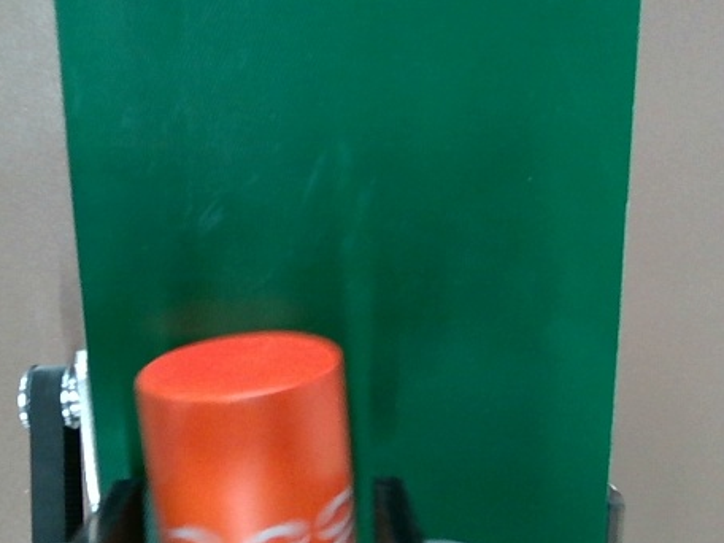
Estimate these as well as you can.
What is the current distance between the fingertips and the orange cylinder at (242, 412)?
It measures 5.7cm.
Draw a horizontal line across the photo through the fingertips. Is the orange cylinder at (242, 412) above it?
Yes.
